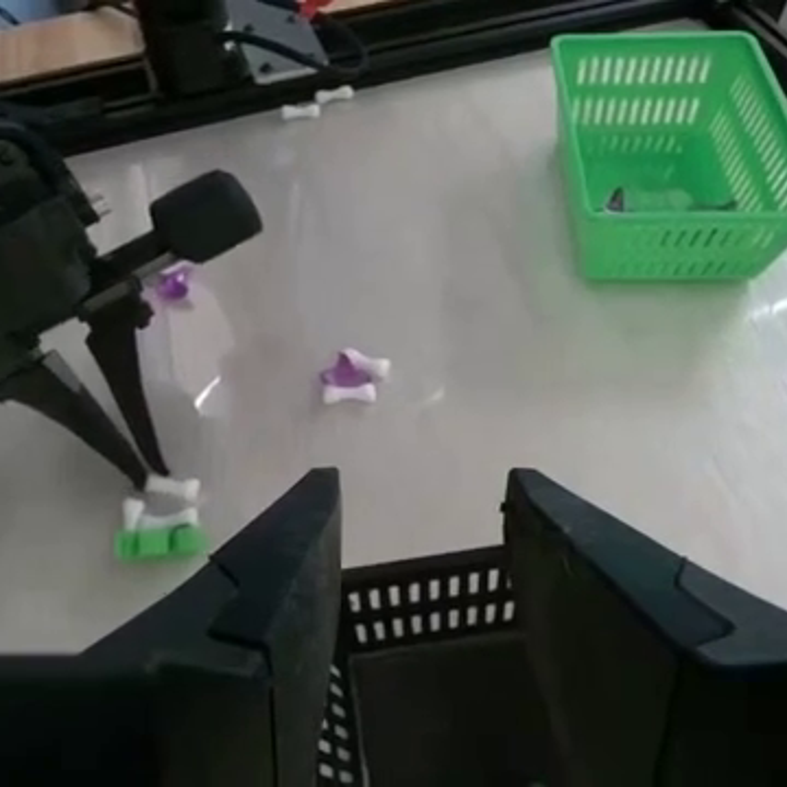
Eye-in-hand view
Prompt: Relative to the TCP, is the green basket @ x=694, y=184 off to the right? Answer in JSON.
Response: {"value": true}

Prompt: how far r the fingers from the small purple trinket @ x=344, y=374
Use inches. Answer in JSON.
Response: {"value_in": 9.2}

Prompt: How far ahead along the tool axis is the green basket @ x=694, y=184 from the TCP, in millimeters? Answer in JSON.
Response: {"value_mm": 333}

